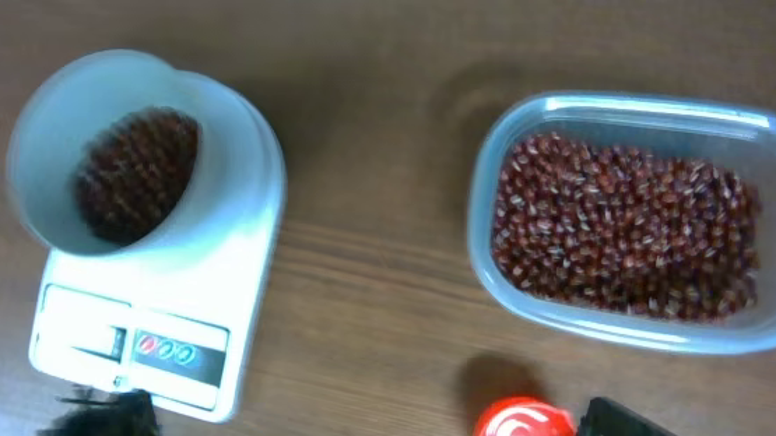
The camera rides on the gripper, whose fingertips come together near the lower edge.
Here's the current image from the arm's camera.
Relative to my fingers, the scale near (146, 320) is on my left.
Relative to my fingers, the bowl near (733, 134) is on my right.
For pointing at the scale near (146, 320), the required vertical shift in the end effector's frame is down.
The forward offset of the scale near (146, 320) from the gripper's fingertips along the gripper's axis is 0.181 m.
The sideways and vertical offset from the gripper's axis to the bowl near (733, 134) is 0.177 m to the right and 0.031 m up.
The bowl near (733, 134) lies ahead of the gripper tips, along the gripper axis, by 0.155 m.
